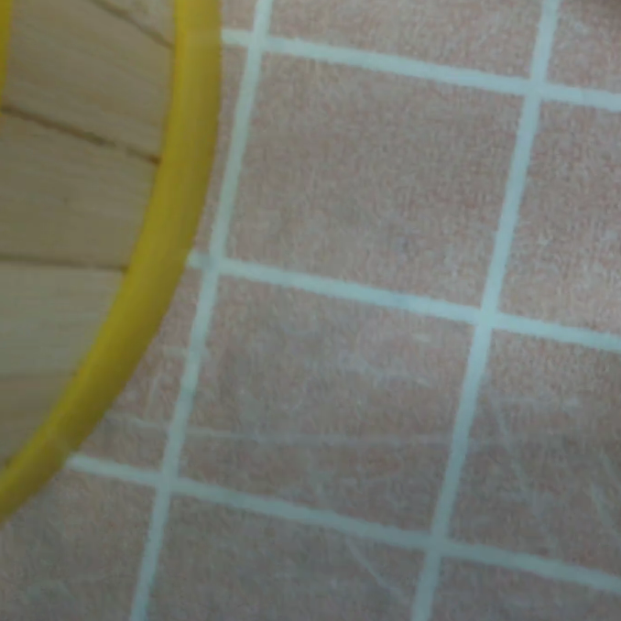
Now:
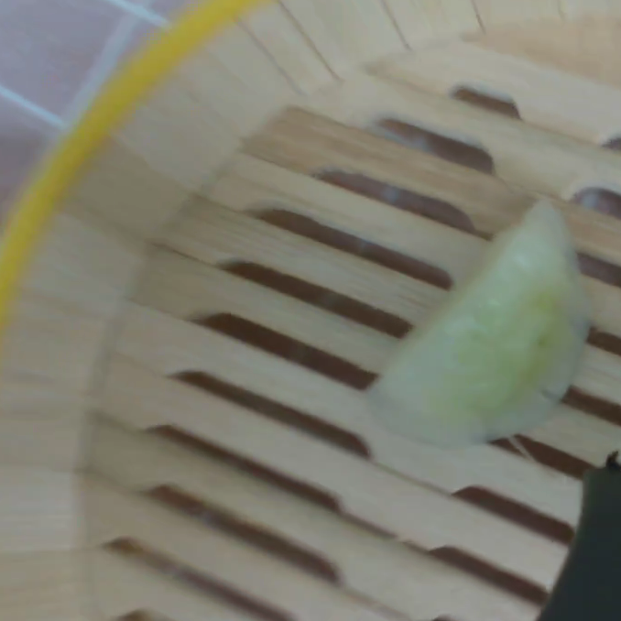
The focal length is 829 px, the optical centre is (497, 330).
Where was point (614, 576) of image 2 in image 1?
on the gripper
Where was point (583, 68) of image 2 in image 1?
out of view
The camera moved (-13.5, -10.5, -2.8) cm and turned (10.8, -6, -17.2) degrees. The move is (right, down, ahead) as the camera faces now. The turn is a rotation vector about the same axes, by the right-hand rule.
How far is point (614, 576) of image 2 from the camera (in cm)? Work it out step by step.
Same point in image 1: it moves with the camera, so can't triangulate
Estimated depth ≈ 9.0 cm
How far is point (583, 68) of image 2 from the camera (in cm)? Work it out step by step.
Same point in image 1: out of view, so can't triangulate
Estimated depth ≈ 18.8 cm
